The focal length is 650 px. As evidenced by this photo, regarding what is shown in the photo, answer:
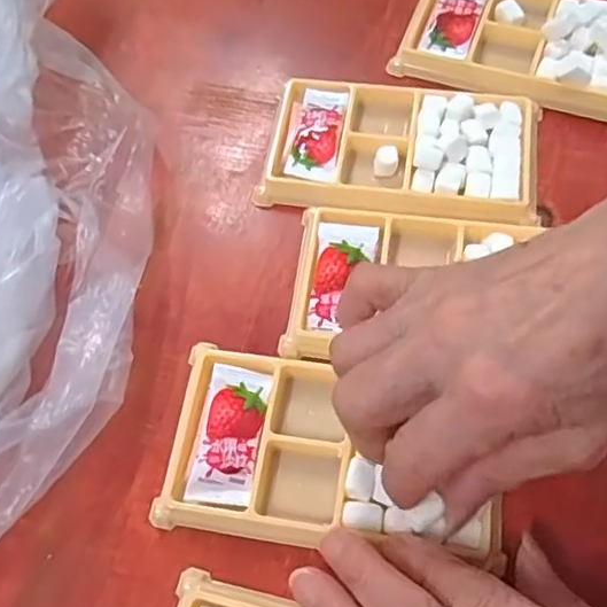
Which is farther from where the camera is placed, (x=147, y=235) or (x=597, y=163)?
(x=597, y=163)

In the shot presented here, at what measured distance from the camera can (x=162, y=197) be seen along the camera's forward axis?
333mm

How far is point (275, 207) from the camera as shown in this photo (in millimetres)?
333

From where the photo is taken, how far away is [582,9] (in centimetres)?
35.9

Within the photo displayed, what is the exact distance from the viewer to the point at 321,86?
1.162 ft

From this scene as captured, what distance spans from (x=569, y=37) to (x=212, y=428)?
27.8 cm

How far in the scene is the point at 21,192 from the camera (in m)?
0.296

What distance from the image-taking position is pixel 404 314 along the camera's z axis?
0.741 ft

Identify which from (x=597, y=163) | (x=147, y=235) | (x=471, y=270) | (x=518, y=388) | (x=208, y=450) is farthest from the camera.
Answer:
(x=597, y=163)

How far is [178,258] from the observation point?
320 mm

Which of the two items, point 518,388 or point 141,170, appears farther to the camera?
point 141,170

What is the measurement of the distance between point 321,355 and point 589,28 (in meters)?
0.229

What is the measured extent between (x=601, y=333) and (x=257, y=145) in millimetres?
216

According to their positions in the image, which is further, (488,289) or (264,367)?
(264,367)

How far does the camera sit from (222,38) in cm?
39.2

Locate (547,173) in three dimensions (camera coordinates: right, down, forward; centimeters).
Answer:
(12.5, -6.6, 33.7)

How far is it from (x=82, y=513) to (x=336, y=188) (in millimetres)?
187

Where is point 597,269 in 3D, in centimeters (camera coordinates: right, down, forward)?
(9.1, -1.1, 20.3)

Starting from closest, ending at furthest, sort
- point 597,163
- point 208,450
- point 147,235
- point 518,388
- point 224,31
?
point 518,388
point 208,450
point 147,235
point 597,163
point 224,31

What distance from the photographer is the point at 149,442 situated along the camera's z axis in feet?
0.918

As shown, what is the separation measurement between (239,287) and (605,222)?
0.533 feet

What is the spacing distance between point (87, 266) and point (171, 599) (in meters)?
0.145

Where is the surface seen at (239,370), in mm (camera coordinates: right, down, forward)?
(-28, 29, 283)
